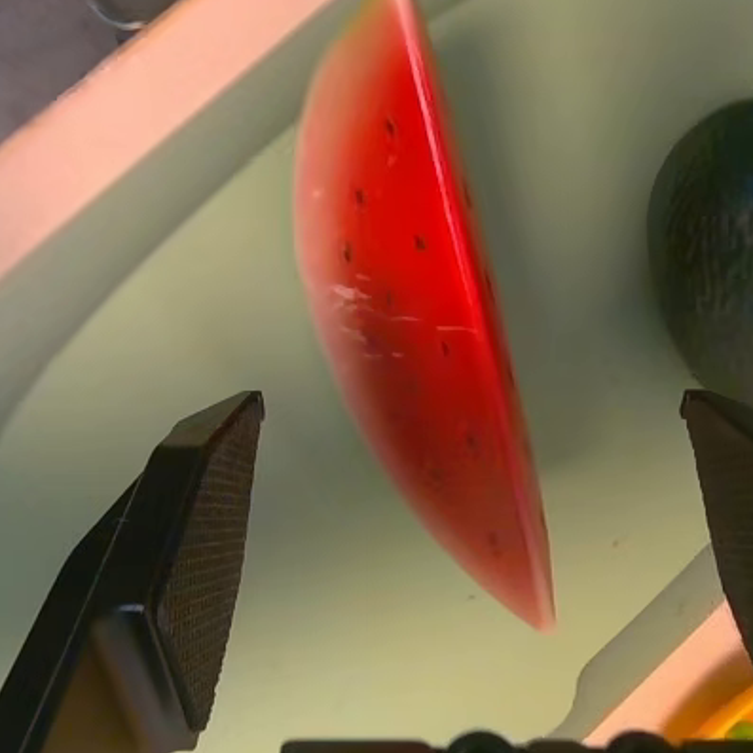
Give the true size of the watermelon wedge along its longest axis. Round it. I'd guess 12 centimetres.
